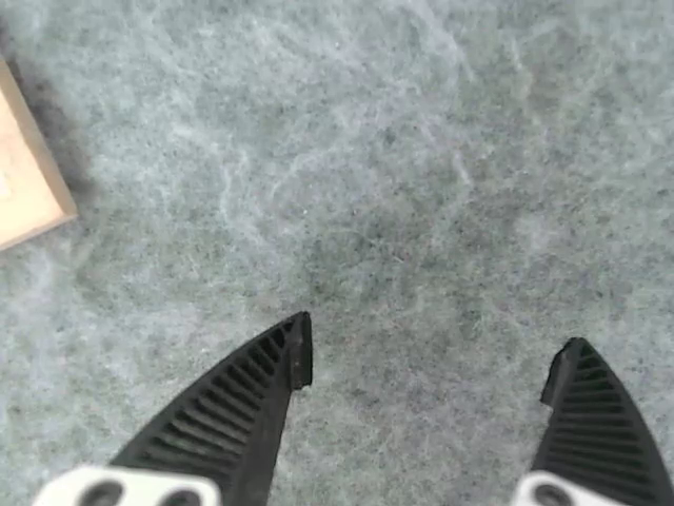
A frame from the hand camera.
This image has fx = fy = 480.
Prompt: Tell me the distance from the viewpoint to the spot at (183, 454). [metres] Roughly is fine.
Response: Roughly 0.08 m from the viewpoint.

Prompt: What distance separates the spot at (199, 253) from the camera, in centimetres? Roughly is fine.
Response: Roughly 14 cm from the viewpoint.

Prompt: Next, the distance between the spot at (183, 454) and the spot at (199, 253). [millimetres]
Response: Just about 67 mm.

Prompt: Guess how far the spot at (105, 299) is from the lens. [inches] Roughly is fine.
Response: Looks like 5 in.

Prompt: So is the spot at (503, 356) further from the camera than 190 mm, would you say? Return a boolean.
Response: false

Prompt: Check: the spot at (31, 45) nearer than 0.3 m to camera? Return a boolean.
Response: true

